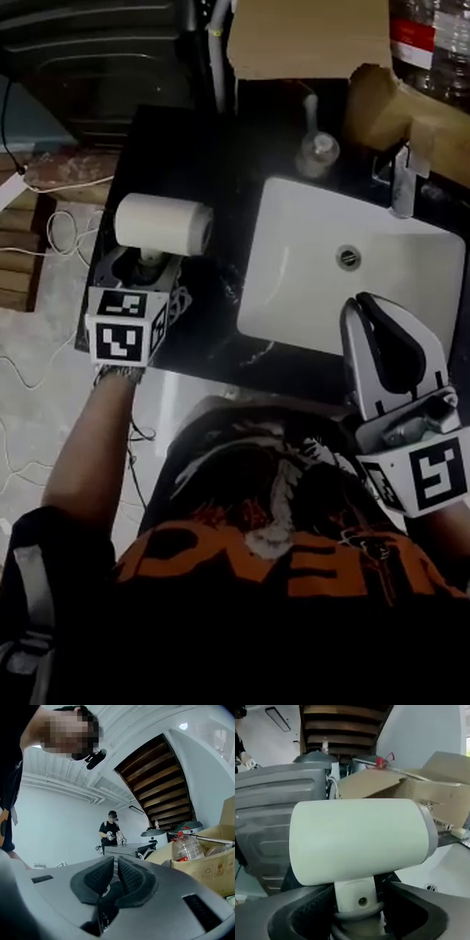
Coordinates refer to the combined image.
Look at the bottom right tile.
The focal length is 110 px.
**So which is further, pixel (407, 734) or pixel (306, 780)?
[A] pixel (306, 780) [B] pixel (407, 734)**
[B]

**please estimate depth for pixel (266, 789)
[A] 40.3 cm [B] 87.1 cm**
[A]

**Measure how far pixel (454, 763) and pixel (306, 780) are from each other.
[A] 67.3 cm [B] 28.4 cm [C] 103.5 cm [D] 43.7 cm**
[C]

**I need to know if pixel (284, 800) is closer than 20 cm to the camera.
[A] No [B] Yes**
[A]

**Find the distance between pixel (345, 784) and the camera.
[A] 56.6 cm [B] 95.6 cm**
[A]

